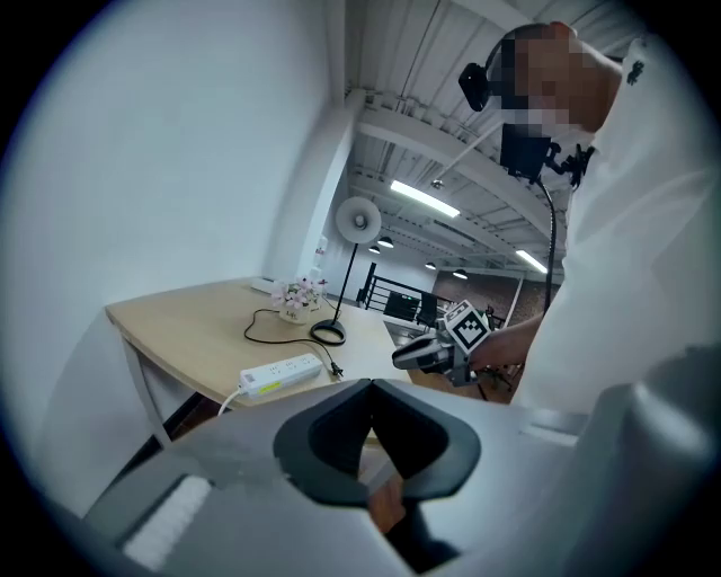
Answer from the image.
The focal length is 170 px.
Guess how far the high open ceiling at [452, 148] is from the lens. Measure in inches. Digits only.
57.7

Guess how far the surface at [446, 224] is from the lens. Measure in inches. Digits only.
137.0

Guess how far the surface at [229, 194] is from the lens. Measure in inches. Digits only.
25.8

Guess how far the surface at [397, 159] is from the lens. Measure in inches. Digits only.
90.4

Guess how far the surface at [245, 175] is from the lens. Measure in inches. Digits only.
27.7

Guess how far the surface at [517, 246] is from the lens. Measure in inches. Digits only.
119.1

